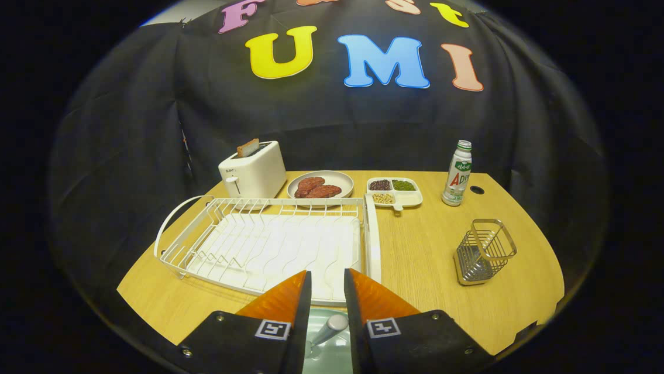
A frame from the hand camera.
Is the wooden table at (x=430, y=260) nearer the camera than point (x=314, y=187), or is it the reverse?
The wooden table at (x=430, y=260).
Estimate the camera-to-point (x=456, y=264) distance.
27.4 cm.
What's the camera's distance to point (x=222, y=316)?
5.8 cm.
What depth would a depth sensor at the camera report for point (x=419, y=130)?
72.1 cm.
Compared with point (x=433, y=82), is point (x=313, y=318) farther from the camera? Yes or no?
No.
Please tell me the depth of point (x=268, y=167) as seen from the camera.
52.4 cm.
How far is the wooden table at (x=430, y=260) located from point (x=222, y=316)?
35.8 cm.
